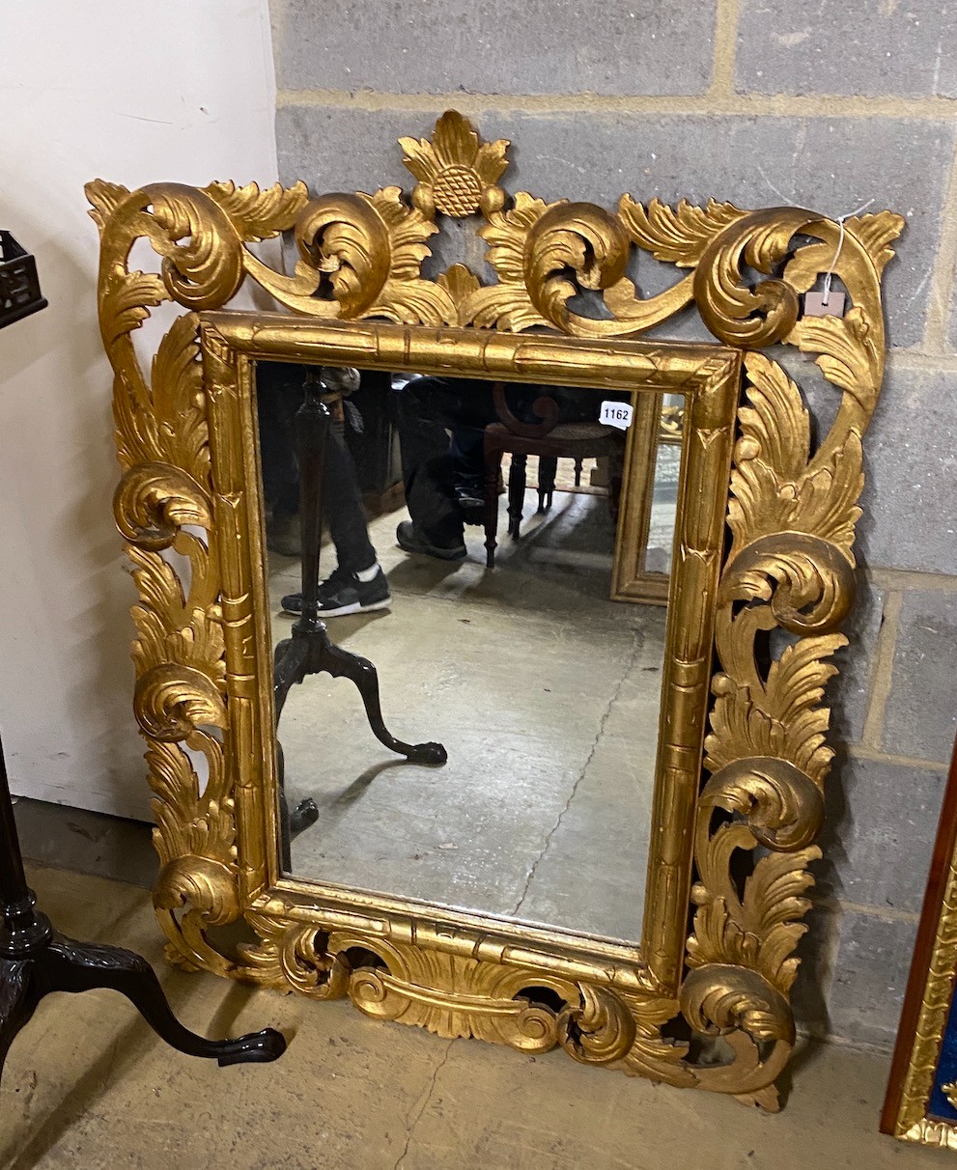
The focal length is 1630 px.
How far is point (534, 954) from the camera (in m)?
1.846
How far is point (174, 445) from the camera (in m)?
1.776
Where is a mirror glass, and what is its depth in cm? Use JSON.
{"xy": [466, 642], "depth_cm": 180.2}
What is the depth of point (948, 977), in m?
1.735
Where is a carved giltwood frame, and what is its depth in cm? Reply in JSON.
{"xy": [712, 590], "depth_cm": 167.6}
